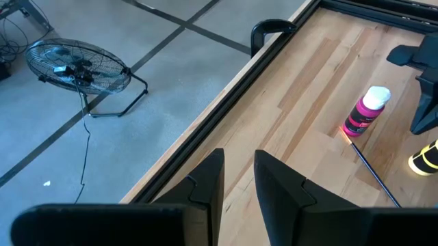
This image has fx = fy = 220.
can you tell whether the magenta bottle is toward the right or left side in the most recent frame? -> right
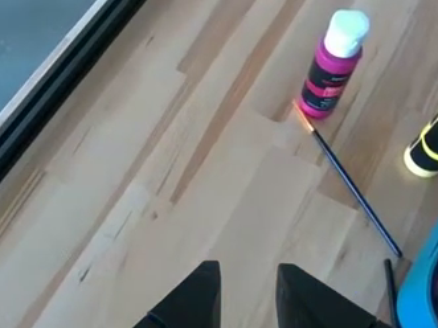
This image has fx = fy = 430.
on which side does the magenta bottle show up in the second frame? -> right
